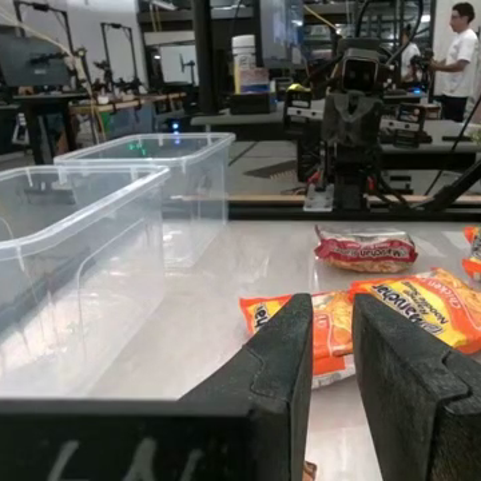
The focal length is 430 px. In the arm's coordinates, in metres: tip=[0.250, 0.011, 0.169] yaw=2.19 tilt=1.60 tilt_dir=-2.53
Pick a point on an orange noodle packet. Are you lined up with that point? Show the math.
Orange noodle packet: at (332, 302)
Where the gripper would land, going straight down: below the image
Offset right in the image ≈ 0.019 m
Offset up in the image ≈ 0.269 m
Image right, in the arm's axes = (cos(yaw), sin(yaw)) = (cos(2.19), sin(2.19)) = (-0.580, 0.814)
Image up, in the arm's axes = (-sin(yaw), cos(yaw)) = (-0.814, -0.580)
Move = offset right * image right + offset up * image up = 0.019 * (-0.580, 0.814) + 0.269 * (-0.814, -0.580) = (-0.230, -0.141) m
Target = tip + move = (0.250, 0.011) + (-0.230, -0.141) = (0.020, -0.130) m
Length of the move = sqrt((-0.230)^2 + (-0.141)^2) = 0.270 m
Lined up (within 0.02 m)? 0.270 >= 0.02, so no
